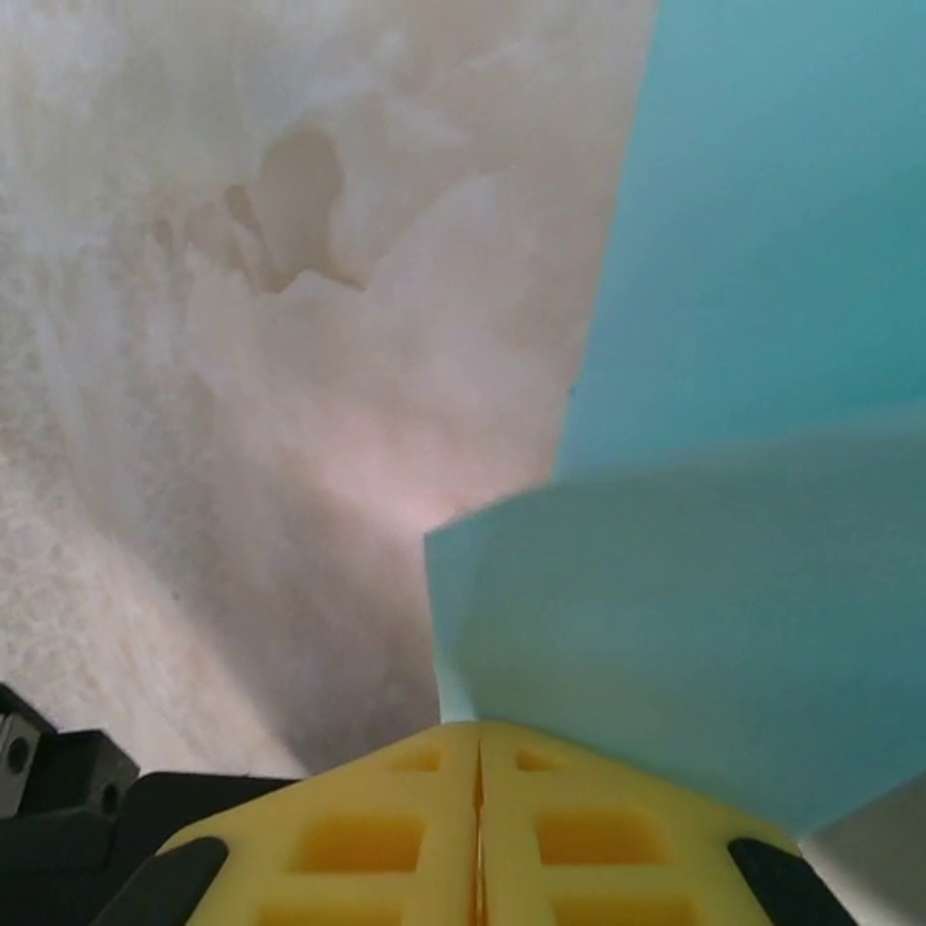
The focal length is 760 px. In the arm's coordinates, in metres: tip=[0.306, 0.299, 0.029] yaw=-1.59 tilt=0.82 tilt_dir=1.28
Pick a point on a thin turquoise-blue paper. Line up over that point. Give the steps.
Thin turquoise-blue paper: at (797, 573)
Going straight down, the gripper lands at: (586, 696)
Error right in the image ~ 0.030 m
Error up in the image ~ 0.029 m
Image right, in the arm's axes = (cos(yaw), sin(yaw)) = (cos(-1.59), sin(-1.59)) = (-0.019, -1.000)
Image up, in the arm's axes = (-sin(yaw), cos(yaw)) = (1.000, -0.019)
Move = error right * image right + error up * image up = 0.030 * (-0.019, -1.000) + 0.029 * (1.000, -0.019) = (0.028, -0.031) m
Target = tip + move = (0.306, 0.299) + (0.028, -0.031) = (0.334, 0.268) m
Length of the move = sqrt(0.028**2 + (-0.031)**2) = 0.042 m
Already lined up (within 0.02 m)? 0.042 >= 0.02, so no
